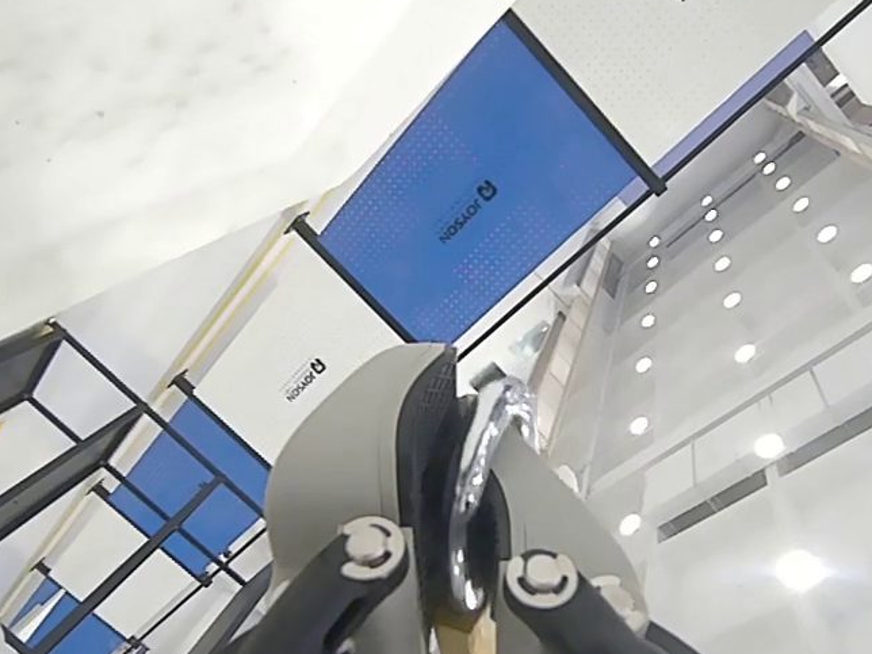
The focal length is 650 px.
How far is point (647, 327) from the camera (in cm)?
1247.2
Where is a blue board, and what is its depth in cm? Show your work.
Position in the image: (503, 163)
Edge pixels: (365, 283), (573, 96)
Size in pixels = sqrt((573 - 365)^2 + (283 - 96)^2) = 280 px
Actual size: about 146.8 cm
Depth = focal length * actual size / size in pixels = 650 * 146.8 / 280 = 340.8 cm
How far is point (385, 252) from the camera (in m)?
3.56
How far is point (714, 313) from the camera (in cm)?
1174.5
